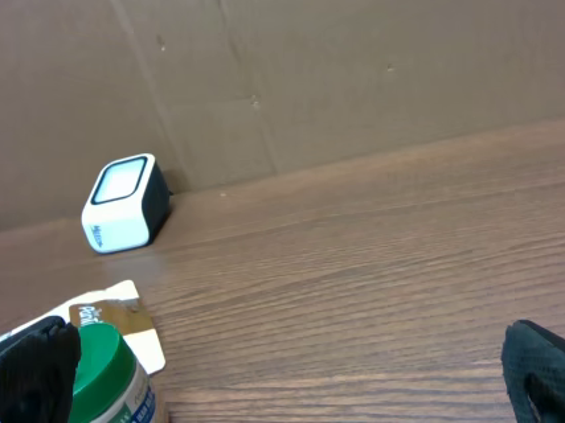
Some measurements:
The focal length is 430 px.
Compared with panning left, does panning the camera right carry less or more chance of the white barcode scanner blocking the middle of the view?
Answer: less
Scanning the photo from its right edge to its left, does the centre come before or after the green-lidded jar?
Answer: before
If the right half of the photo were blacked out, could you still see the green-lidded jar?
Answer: yes
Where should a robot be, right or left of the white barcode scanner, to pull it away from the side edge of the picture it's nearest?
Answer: right
